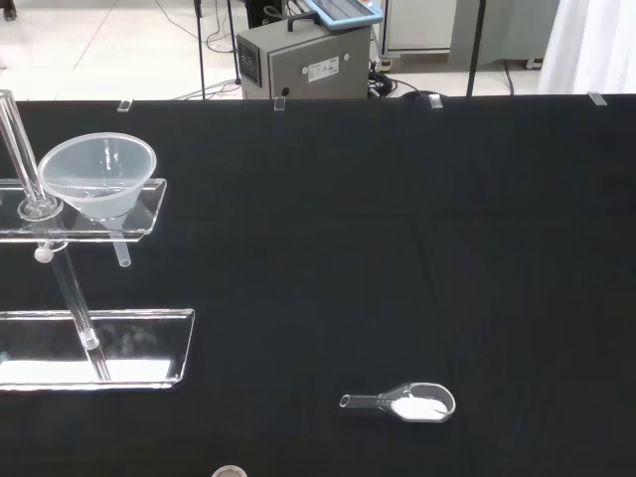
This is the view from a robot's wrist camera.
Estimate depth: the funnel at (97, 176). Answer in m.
approx. 0.518 metres
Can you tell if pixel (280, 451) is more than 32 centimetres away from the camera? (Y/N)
Y
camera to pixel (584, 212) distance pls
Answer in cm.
approx. 82.4 centimetres
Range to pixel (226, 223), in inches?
approx. 31.5 inches
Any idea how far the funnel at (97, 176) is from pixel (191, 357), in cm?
approx. 21.5 centimetres
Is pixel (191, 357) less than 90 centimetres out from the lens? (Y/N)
Y
